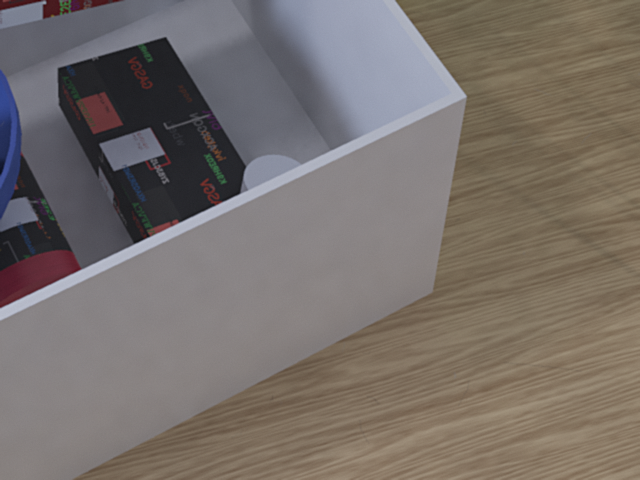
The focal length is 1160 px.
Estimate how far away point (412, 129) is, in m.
0.56
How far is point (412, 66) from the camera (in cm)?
59.3
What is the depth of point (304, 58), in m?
0.76
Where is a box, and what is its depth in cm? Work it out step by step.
Pixel: (149, 136)
Edge pixels: (90, 163), (205, 100)
Span in the image = sqrt((205 - 90)^2 + (163 - 100)^2) = 131 px
Actual span: about 8.7 cm
Distance = focal length * actual span / span in the image = 1160 * 8.7 / 131 = 77.0 cm
